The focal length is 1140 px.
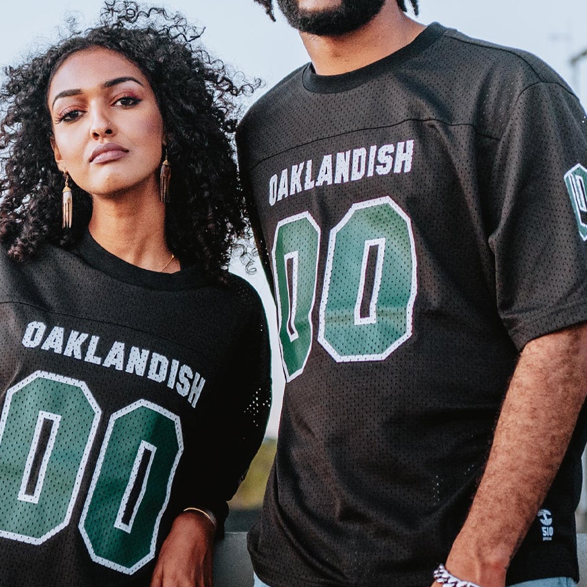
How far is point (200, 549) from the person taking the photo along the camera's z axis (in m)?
2.11

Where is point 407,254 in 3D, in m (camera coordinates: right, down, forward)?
(0.19, -0.06, 1.91)

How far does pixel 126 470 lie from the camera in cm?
207

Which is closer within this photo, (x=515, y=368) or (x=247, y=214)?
(x=515, y=368)

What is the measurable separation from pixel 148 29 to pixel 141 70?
0.18 meters

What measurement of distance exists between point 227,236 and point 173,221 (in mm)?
120

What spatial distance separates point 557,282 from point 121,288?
0.86 metres

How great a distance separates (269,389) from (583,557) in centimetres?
71

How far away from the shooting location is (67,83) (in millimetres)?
2375

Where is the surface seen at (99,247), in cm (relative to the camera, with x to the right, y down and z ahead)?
(-39, -9, 230)

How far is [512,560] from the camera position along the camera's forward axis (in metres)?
1.77

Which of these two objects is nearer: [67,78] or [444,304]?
[444,304]

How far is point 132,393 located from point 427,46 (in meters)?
0.82

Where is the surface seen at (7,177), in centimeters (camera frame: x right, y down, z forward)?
(-65, -26, 255)

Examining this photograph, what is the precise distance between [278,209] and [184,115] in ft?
1.88

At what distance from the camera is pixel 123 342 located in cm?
213

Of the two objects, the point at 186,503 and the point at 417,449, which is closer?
the point at 417,449

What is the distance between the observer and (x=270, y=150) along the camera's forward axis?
218cm

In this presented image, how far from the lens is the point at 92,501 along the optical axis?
2036 millimetres

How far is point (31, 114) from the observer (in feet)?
8.59

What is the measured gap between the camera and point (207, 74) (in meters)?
2.72
